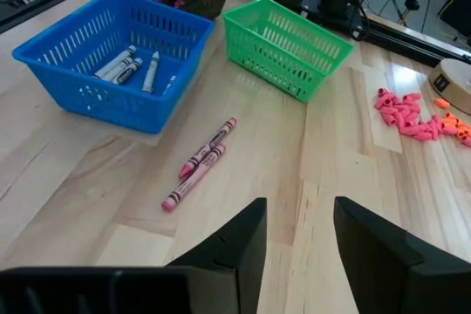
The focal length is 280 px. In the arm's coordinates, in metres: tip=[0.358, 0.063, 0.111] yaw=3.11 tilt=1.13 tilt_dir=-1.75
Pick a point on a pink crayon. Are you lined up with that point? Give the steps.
Pink crayon: pixel (215, 153)
Going straight down, the gripper lands at: (240, 302)
Gap right in the picture ~ -0.037 m
Gap up in the picture ~ 0.123 m
Picture right, in the arm's axes = (cos(yaw), sin(yaw)) = (cos(3.11), sin(3.11)) = (-1.000, 0.032)
Picture up, in the arm's axes = (-sin(yaw), cos(yaw)) = (-0.032, -1.000)
Move = gap right * picture right + gap up * picture up = -0.037 * (-1.000, 0.032) + 0.123 * (-0.032, -1.000) = (0.033, -0.124) m
New position = tip + move = (0.358, 0.063) + (0.033, -0.124) = (0.391, -0.061) m
Distance to move = sqrt(0.033**2 + (-0.124)**2) = 0.128 m
Lined up (within 0.02 m)? 0.128 >= 0.02, so no
